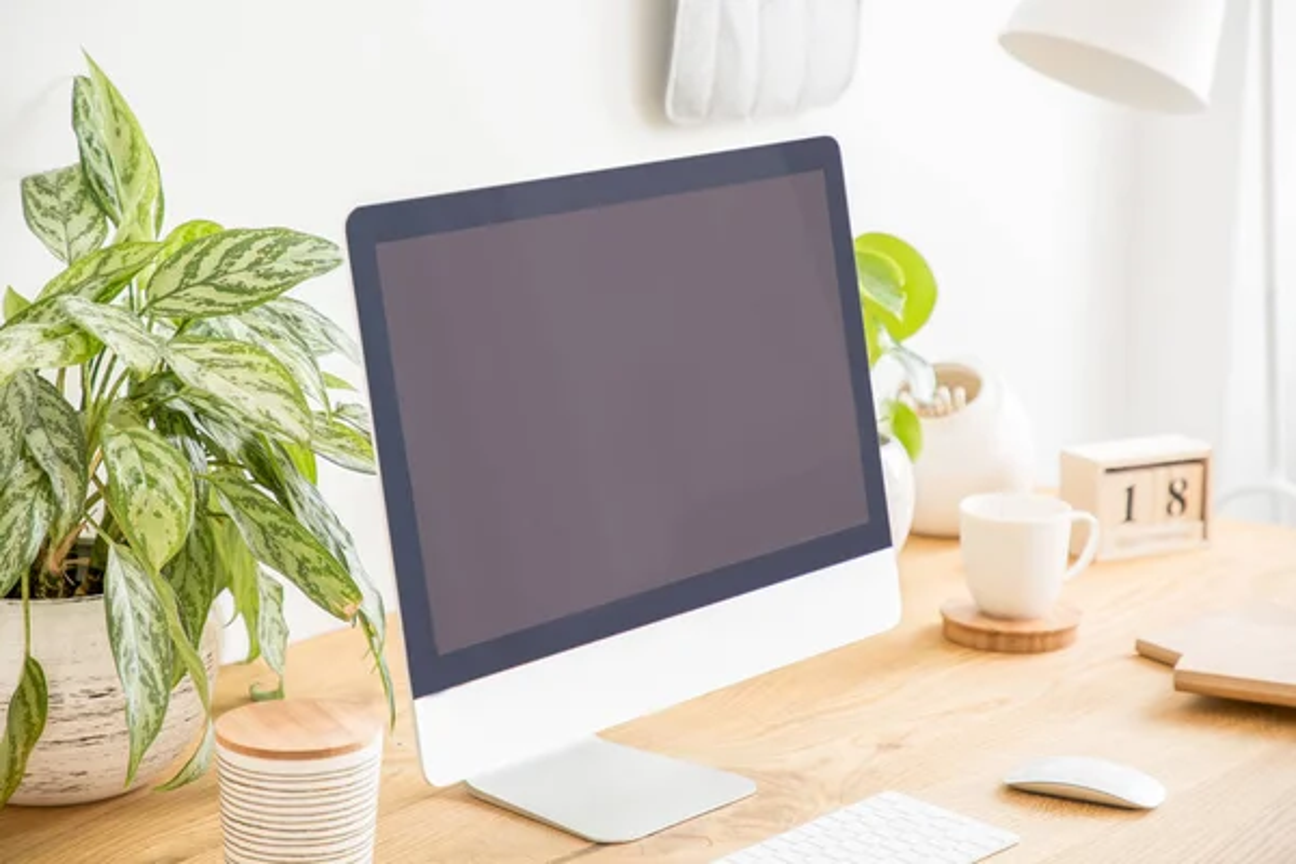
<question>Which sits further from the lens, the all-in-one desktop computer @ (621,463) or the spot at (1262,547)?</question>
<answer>spot at (1262,547)</answer>
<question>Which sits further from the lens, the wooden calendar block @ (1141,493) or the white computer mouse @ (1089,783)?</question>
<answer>wooden calendar block</answer>
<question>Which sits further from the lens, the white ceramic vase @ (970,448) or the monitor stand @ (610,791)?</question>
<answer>white ceramic vase</answer>
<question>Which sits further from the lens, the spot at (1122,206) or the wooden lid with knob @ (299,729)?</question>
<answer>spot at (1122,206)</answer>
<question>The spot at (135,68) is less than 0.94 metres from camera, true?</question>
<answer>No</answer>
